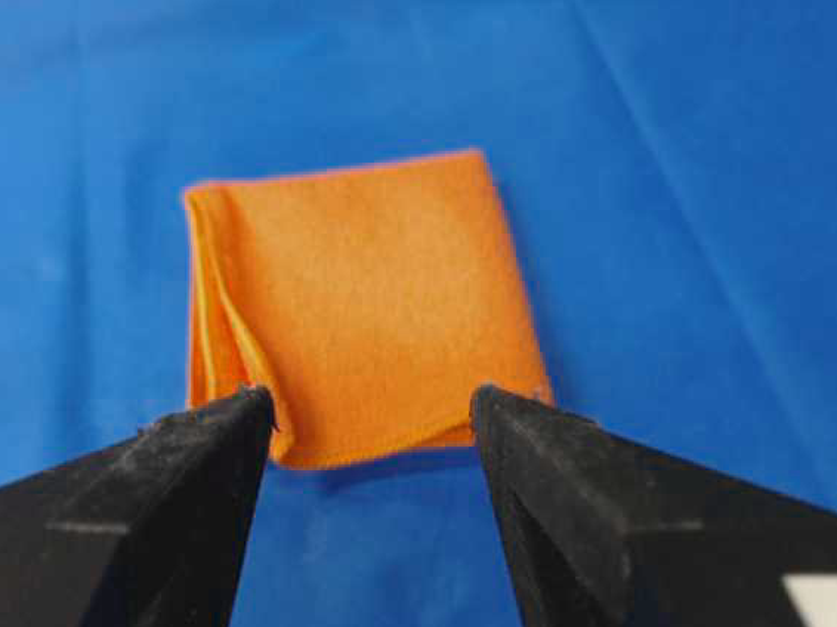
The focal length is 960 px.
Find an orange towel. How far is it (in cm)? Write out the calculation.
Location: (361, 302)
Edges: (191, 334), (526, 294)
Apparent size = √((526 - 191)² + (334 - 294)²) = 337 px
True size ≈ 14.1 cm
Distance = focal length · true size / apparent size = 960 · 14.1 / 337 = 40.2 cm
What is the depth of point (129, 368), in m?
0.40
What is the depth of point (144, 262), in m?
0.44
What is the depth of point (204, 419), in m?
0.13
